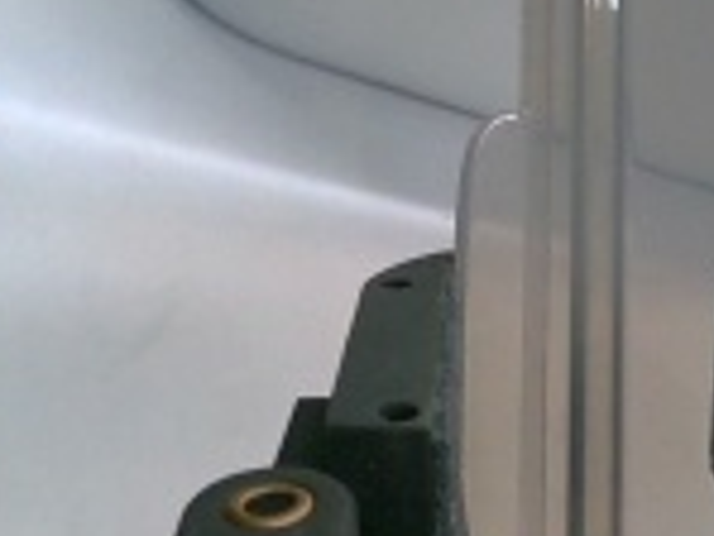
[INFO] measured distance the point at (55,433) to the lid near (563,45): 3.7 inches.
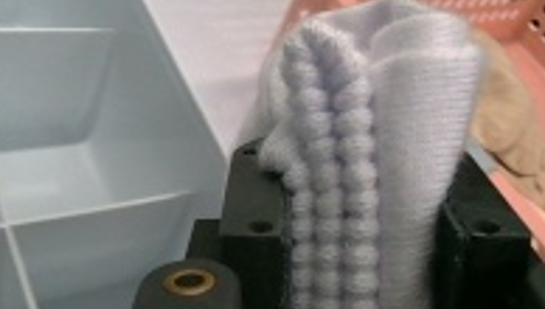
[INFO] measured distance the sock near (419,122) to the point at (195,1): 12.0 inches.
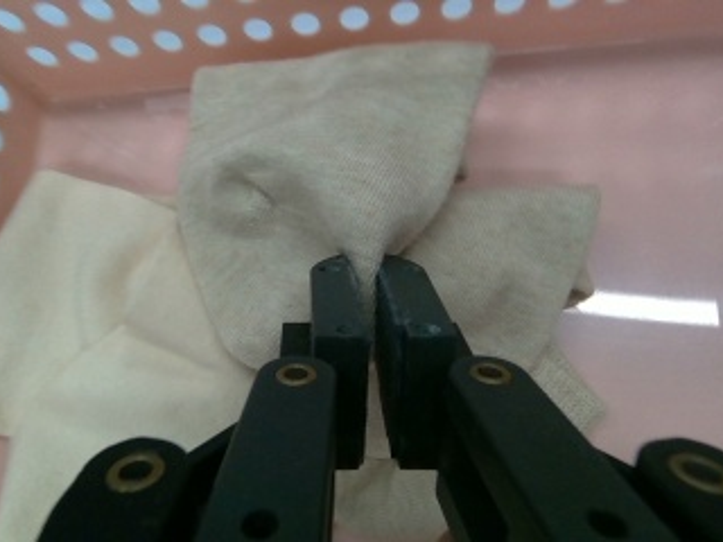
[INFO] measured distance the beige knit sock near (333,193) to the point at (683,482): 2.6 inches.
